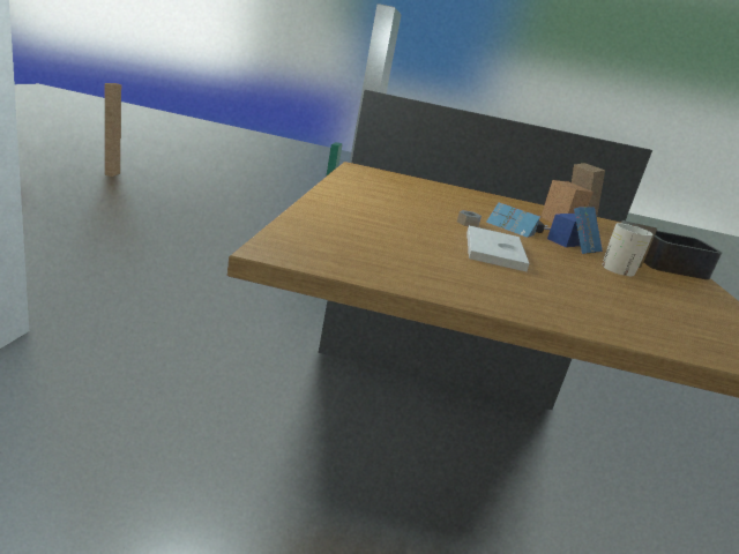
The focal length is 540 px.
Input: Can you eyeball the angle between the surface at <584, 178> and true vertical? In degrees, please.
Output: 14°
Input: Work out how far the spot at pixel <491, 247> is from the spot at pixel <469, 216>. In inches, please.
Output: 6.1 inches
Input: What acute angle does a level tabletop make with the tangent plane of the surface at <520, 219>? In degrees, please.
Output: 50°
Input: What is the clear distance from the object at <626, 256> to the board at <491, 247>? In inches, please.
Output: 5.9 inches
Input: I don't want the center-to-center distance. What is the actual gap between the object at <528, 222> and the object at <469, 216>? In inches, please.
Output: 1.6 inches
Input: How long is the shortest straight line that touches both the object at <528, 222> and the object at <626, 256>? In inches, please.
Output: 5.6 inches
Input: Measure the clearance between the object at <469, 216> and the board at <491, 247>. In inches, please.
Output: 1.8 inches
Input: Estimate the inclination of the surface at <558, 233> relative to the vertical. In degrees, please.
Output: 0°
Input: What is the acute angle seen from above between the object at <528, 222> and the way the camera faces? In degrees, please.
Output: 55°
